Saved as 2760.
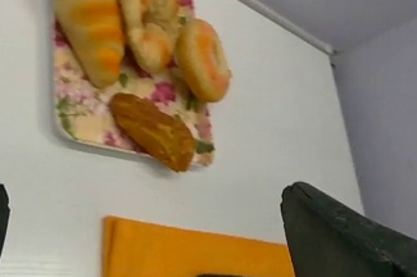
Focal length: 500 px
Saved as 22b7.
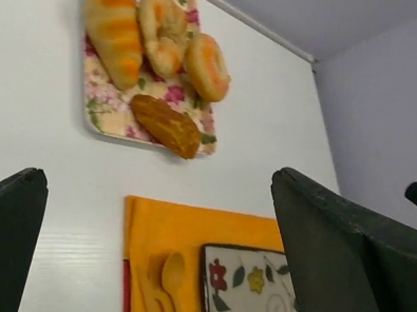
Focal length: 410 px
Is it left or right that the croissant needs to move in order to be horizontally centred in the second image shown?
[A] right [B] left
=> A
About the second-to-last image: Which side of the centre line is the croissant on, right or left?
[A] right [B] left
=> B
